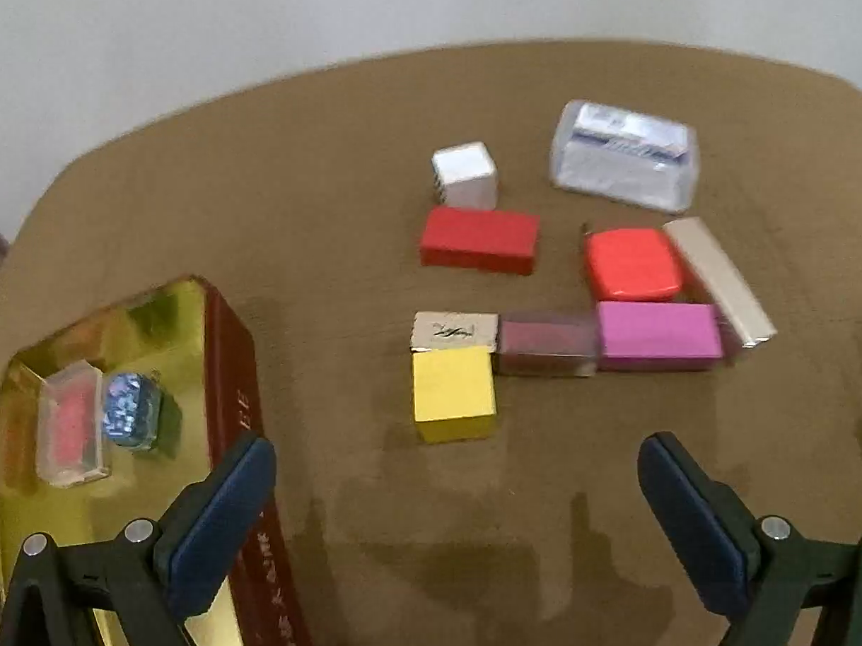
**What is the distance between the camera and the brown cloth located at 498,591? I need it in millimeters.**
143 mm.

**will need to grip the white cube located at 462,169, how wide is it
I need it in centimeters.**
3.3 cm.

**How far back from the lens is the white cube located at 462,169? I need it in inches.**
8.8 in.

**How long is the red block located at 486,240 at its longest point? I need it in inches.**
2.3 in.

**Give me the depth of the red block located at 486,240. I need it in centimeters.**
21.7 cm.

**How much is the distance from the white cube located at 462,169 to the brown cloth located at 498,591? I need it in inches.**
7.9 in.

